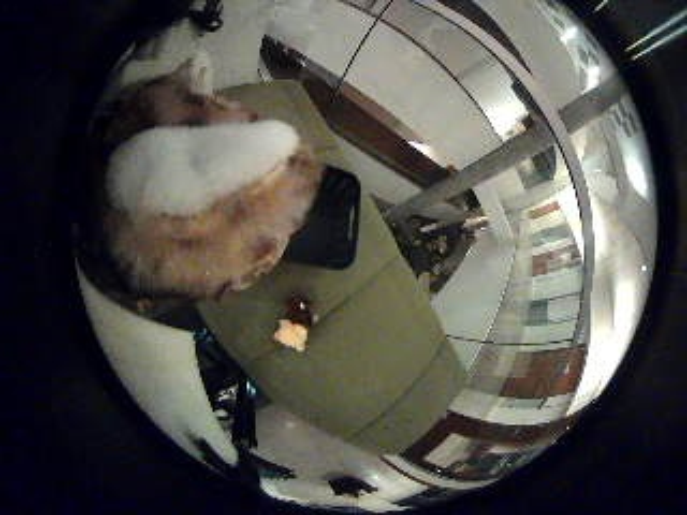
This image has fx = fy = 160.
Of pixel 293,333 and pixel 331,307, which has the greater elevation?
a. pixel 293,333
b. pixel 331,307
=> a.
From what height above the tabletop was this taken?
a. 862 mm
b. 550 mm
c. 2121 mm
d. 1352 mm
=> b.
